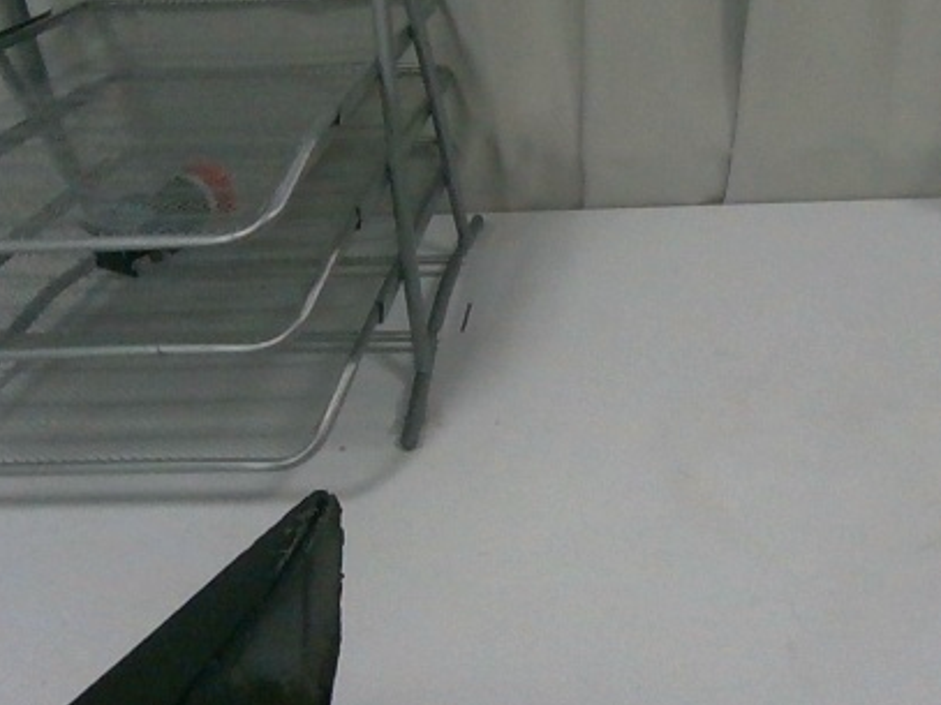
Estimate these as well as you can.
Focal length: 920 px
how far is the rack at (151, 209) away from the gripper tips
I need it in meters. -> 0.431 m
